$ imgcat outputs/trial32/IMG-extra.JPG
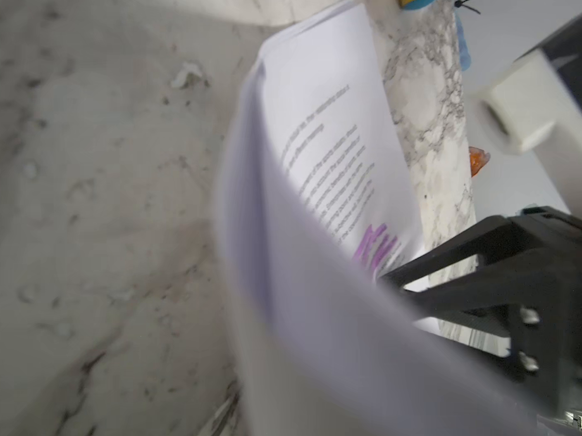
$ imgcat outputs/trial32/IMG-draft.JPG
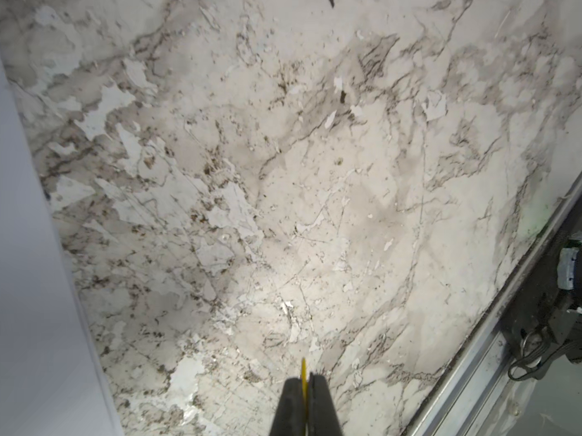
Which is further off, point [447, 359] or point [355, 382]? That would be point [447, 359].
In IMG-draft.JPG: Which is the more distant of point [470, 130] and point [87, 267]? I think point [470, 130].
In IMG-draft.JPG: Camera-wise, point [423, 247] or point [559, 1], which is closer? Point [423, 247] is in front.
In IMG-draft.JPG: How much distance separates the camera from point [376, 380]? I'd say 18.8 centimeters.
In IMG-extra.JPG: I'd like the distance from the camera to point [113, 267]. 7.1 centimeters, roughly.
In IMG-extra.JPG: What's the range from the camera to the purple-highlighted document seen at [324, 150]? 12.8 centimeters.
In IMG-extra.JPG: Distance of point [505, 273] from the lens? Maybe 10.8 centimeters.
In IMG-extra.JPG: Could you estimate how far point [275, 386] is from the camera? It's 9.5 centimeters away.
